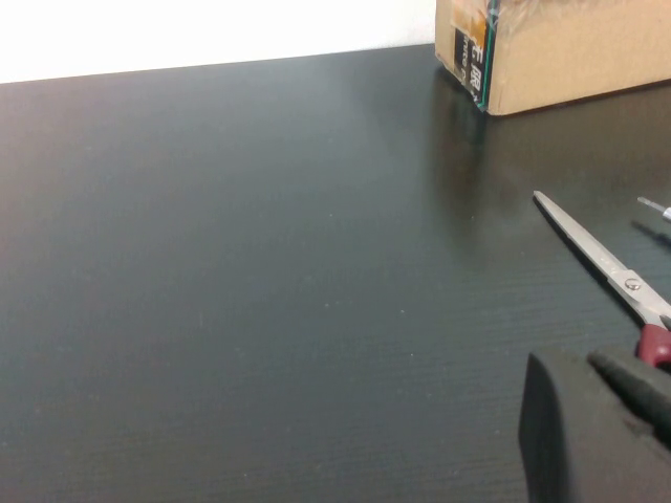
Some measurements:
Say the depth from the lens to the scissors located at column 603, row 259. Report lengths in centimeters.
About 33.6 centimeters
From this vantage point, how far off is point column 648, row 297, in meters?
About 0.311 meters
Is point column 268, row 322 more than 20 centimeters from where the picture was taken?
Yes
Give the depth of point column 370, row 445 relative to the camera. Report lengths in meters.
About 0.265 meters
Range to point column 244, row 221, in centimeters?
About 38.7 centimeters
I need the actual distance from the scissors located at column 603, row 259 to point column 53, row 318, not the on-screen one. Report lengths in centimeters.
About 28.8 centimeters
